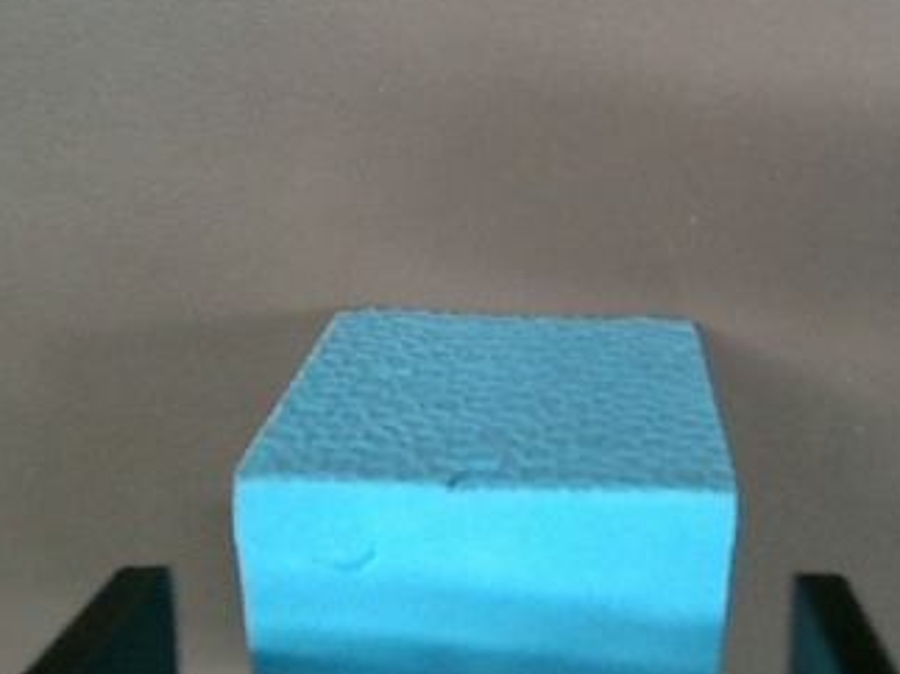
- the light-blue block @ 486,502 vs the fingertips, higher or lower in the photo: higher
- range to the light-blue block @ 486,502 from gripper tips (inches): 2
